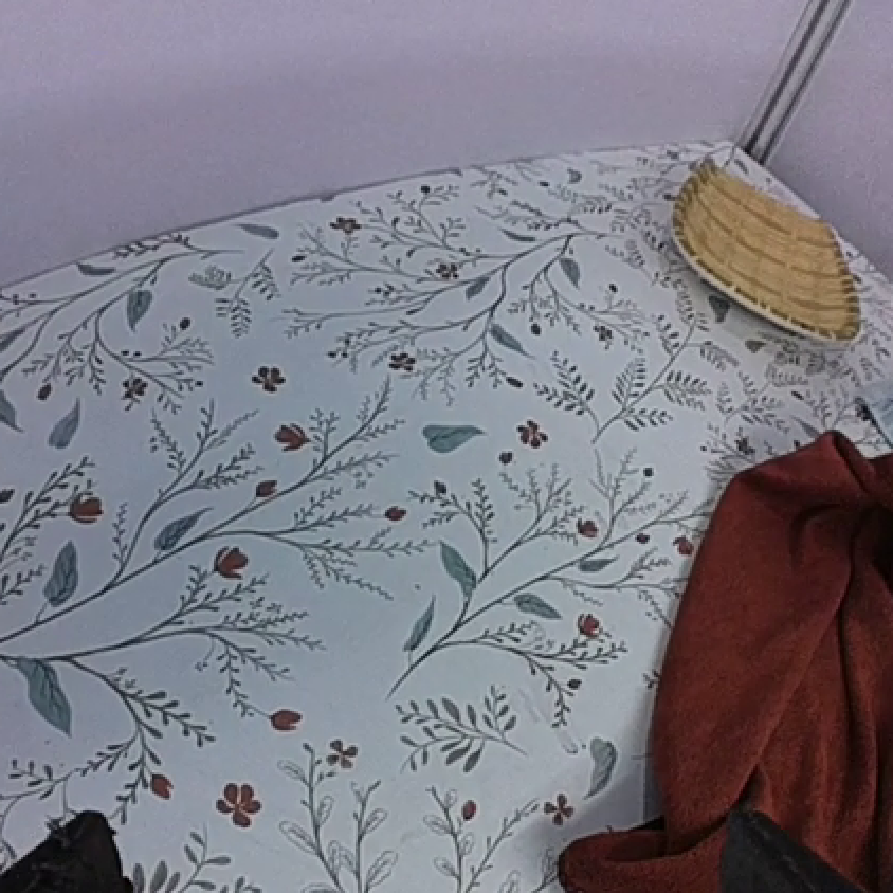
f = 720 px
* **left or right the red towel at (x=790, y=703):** Right
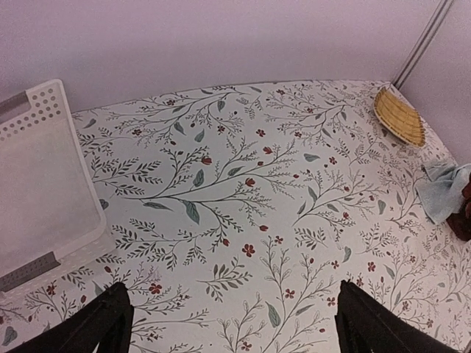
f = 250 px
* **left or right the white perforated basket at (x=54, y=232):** Left
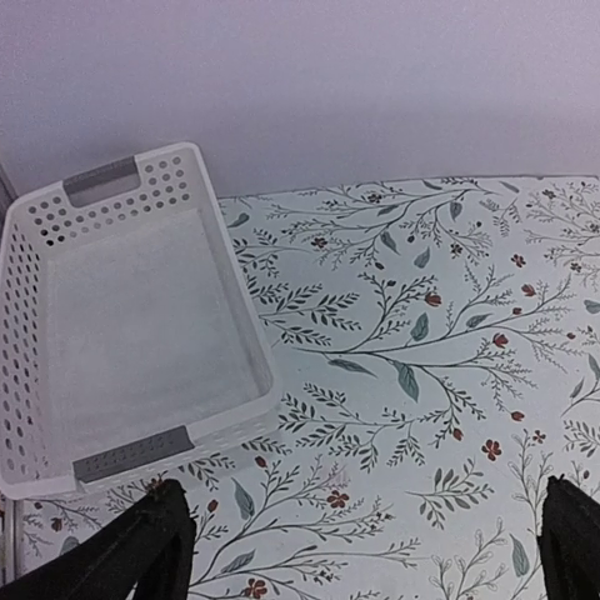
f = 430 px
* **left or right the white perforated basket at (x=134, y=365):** Left
